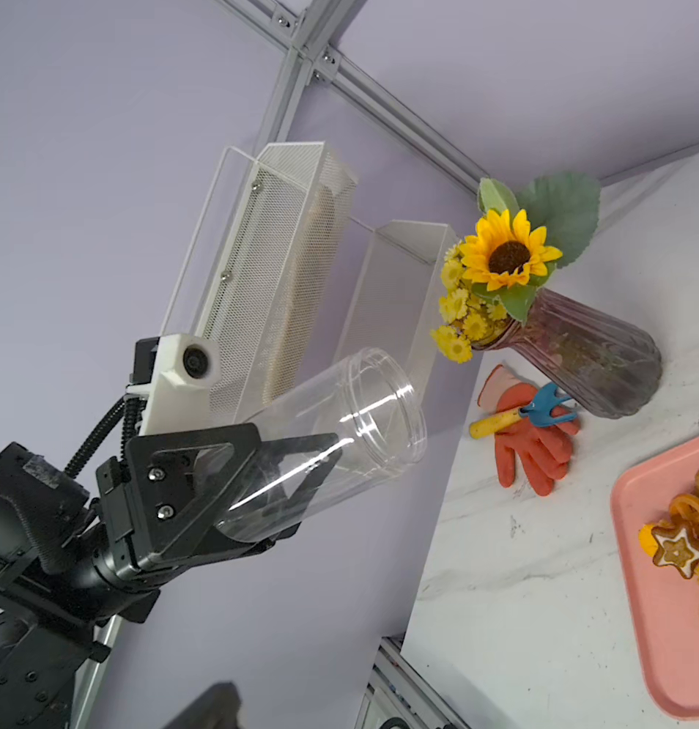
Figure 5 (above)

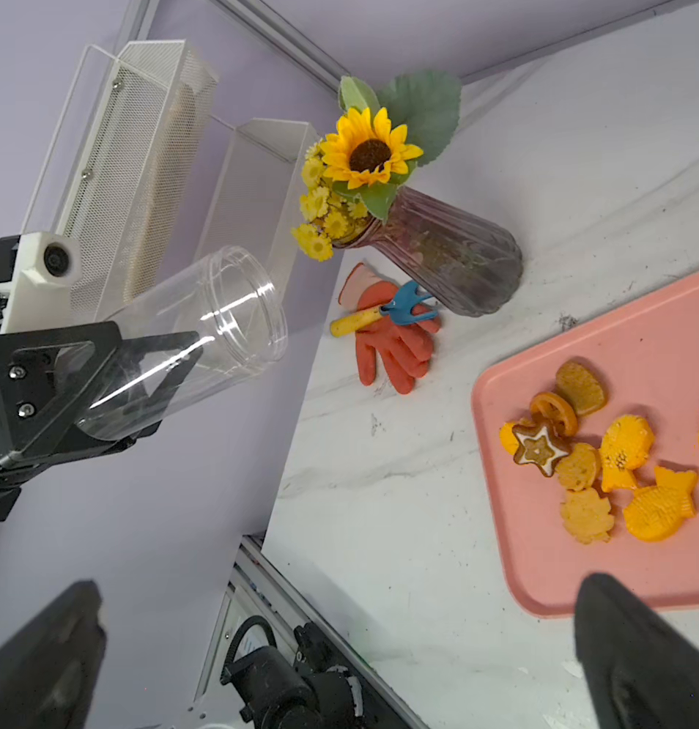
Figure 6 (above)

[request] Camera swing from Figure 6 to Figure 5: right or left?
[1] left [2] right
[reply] [1] left
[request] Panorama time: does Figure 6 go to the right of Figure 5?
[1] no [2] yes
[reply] [2] yes
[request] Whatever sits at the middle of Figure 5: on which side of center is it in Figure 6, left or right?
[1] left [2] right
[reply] [1] left
